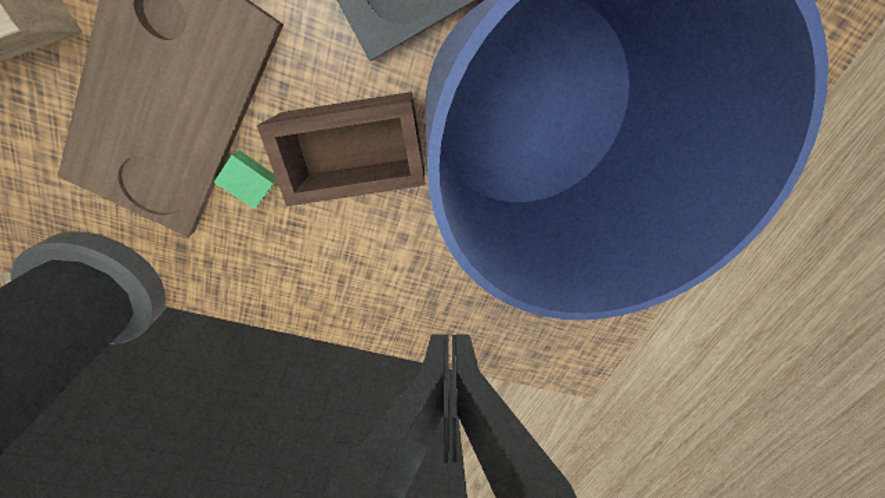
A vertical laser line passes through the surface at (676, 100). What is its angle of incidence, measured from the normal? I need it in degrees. 89
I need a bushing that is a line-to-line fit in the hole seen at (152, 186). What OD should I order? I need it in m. 0.040
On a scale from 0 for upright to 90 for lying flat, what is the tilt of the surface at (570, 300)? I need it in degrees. 0
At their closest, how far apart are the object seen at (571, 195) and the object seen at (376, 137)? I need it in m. 0.005
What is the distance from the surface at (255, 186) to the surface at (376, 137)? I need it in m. 0.086
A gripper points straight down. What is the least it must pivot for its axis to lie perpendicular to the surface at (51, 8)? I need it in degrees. 90
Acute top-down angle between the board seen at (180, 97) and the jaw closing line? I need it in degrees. 55
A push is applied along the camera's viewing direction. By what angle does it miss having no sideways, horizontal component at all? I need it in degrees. 29
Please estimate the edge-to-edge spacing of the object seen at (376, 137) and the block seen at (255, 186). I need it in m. 0.016
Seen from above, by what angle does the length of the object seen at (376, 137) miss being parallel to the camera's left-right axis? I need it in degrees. 8
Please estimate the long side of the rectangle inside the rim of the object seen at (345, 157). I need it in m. 0.068
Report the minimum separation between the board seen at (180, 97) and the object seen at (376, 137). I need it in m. 0.018
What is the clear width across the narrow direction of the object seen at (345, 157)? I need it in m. 0.032
